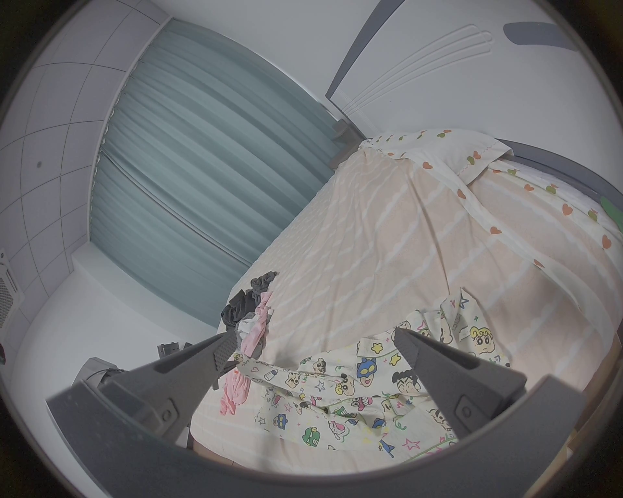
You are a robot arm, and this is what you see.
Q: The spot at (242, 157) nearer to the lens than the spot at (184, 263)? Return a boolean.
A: True
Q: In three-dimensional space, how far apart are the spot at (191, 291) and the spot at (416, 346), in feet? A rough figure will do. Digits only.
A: 9
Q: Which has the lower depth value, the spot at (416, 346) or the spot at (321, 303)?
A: spot at (416, 346)
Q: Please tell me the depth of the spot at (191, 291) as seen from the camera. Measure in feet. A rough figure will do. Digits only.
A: 7
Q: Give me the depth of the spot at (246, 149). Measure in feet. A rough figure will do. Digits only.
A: 4
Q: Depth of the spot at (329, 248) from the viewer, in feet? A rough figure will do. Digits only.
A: 2
